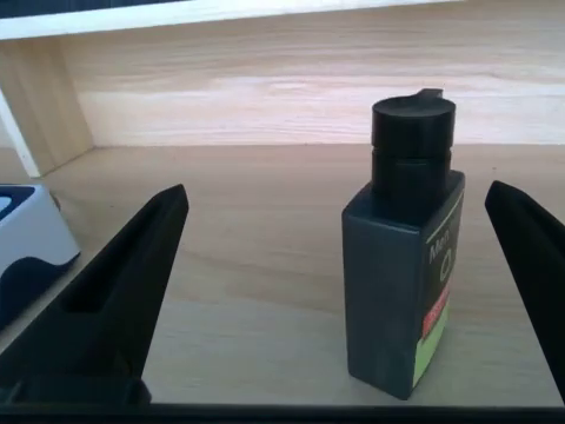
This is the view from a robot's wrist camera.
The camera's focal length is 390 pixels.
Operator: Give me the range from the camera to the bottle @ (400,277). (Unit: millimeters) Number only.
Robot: 153
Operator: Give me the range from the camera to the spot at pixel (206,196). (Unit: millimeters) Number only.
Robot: 412
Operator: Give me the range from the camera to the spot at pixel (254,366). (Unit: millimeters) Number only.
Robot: 222
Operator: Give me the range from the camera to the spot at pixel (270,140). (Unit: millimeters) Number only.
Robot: 518
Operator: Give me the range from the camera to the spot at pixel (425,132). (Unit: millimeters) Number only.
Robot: 132
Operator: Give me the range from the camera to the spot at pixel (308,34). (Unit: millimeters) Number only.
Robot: 433
